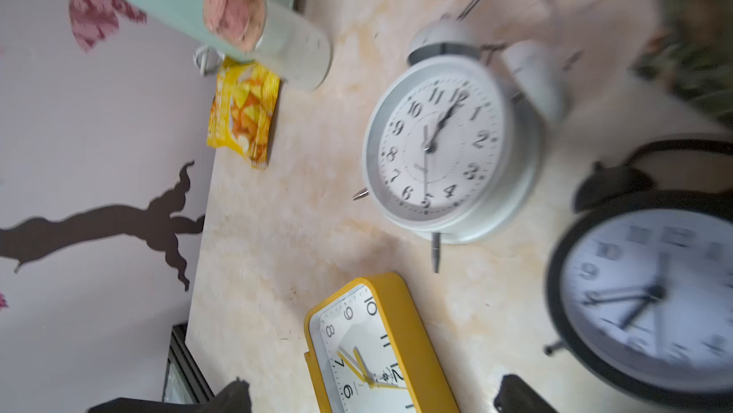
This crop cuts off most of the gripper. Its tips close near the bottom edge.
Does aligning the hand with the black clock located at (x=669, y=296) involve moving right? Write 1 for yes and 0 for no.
1
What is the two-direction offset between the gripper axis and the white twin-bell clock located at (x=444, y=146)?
0.04 m to the right and 0.05 m up, roughly.
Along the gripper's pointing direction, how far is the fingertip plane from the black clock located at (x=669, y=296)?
Estimated 0.04 m.
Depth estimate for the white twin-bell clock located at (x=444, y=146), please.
It's 0.18 m away.
